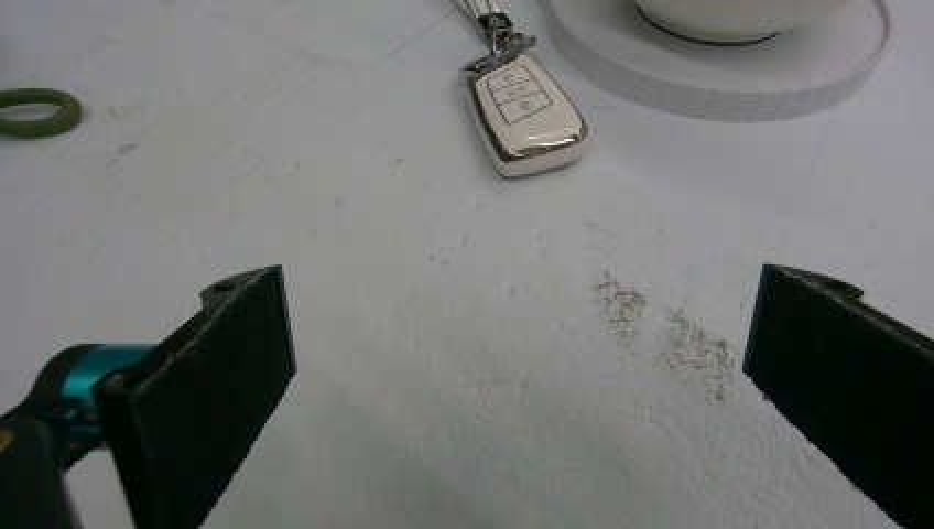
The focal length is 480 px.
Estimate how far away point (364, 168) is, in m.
0.204
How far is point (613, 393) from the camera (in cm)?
14.5
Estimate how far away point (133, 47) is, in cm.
26.9
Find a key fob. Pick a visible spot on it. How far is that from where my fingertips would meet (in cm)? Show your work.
Where the fingertips would meet: at (504, 291), depth: about 11.2 cm
Key fob: at (527, 115), depth: about 19.6 cm
Ahead = object depth - fingertip depth = 19.6 - 11.2 = 8.4 cm
Right of the fingertips: about 1.6 cm
Down from the fingertips: about -6.7 cm
Distance = sqrt(ahead^2 + right^2 + down^2) = sqrt(8.4^2 + 1.6^2 + (-6.7)^2) = 10.9 cm
